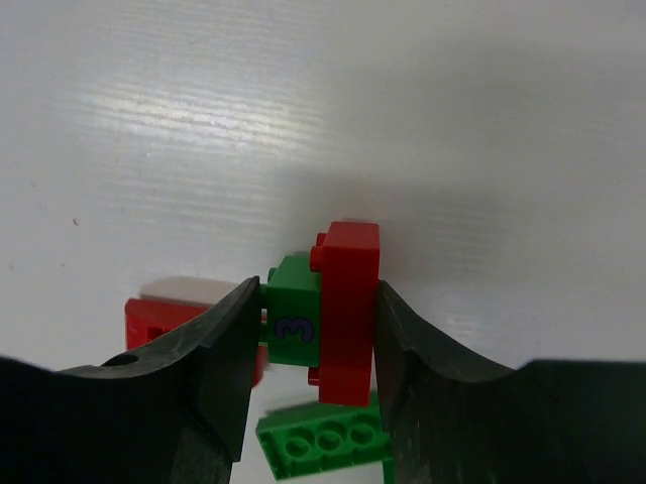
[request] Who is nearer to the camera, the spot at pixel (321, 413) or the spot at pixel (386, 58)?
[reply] The spot at pixel (386, 58)
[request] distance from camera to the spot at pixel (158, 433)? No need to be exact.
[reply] Approx. 62 mm
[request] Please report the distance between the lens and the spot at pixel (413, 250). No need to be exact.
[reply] Approx. 168 mm
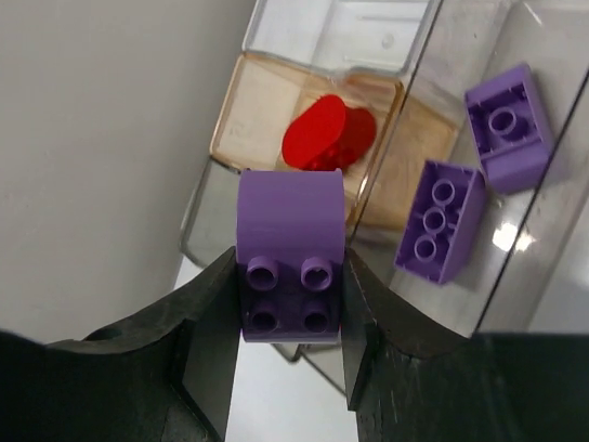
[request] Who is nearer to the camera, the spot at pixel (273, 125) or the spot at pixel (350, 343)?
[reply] The spot at pixel (350, 343)
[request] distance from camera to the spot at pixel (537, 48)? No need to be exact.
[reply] Approx. 217 mm
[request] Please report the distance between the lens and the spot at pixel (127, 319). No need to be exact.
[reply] Approx. 88 mm
